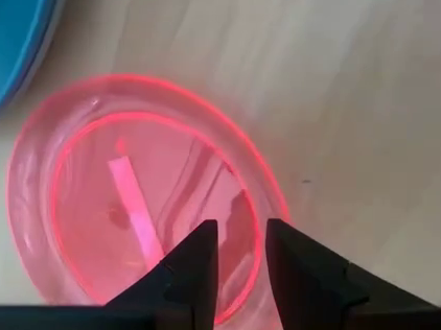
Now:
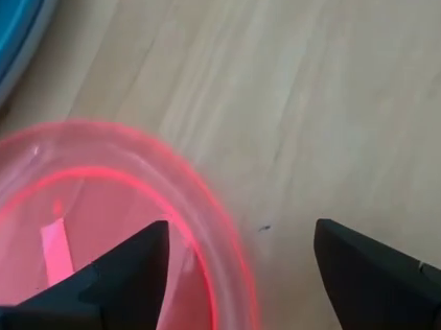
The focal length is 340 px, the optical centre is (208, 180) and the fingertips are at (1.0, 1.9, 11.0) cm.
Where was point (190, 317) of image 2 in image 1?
[239, 239]
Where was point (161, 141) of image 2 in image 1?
[207, 97]
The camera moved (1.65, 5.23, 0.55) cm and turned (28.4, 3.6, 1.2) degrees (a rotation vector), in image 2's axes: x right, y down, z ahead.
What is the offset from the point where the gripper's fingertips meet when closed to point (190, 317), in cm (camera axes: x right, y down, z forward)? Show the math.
In image 1: (239, 239)
Lens distortion: small
Without the rotation = (239, 239) rotated by (-28.4, -3.6, -1.2) degrees = (226, 446)
Parallax in y = 446 − 317 = 129 px
Pixels from centre = 446 − 180 = 266 px
Depth = (focal length × move down − pixels from centre × move ahead) / parallax = (340 × 5.23 − 266 × 0.55) / 129 = (1778.2 − 146.3) / 129 = 1631.9 / 129 = 12.7 cm
Right of the camera = (x − centre x) × depth / focal length = (190 − 208) × 12.7 / 340 = -0.7 cm
Down from the camera = (y − centre y) × depth / focal length = (317 − 180) × 12.7 / 340 = 5.1 cm
Offset = (right, down, depth) − fingertips = (-0.7, 5.1, 12.7) − (1.0, 1.9, 11.0) = (-1.7, 3.2, 1.7) cm
Would the fingertips close on that exact spot? no
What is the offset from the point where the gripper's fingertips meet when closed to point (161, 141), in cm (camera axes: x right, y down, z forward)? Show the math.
In image 1: (207, 97)
Lens distortion: small
Without the rotation = (207, 97) rotated by (-28.4, -3.6, -1.2) degrees = (185, 269)
Parallax in y = 269 − 141 = 128 px
Pixels from centre = 269 − 180 = 89 px
Depth = (focal length × move down − pixels from centre × move ahead) / parallax = (340 × 5.23 − 89 × 0.55) / 128 = (1778.2 − 48.95) / 128 = 1729.25 / 128 = 13.5 cm
Right of the camera = (x − centre x) × depth / focal length = (161 − 208) × 13.5 / 340 = -1.9 cm
Down from the camera = (y − centre y) × depth / focal length = (141 − 180) × 13.5 / 340 = -1.5 cm
Offset = (right, down, depth) − fingertips = (-1.9, -1.5, 13.5) − (1.0, 1.9, 11.0) = (-2.9, -3.4, 2.5) cm
Would the fingertips close on that exact spot? no
